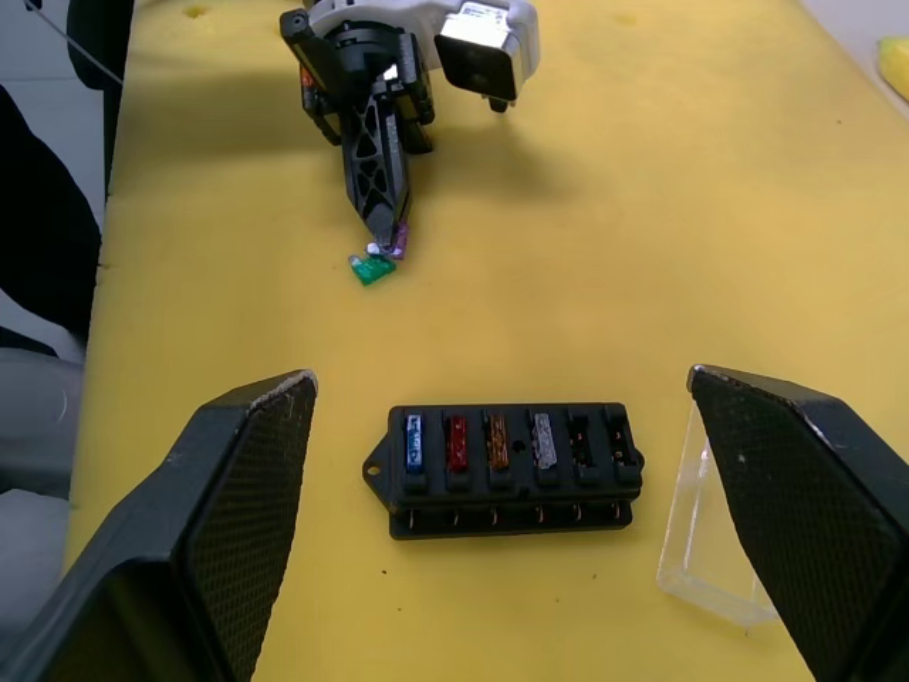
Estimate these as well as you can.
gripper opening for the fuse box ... 43 millimetres.
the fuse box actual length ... 99 millimetres.
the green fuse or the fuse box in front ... The fuse box.
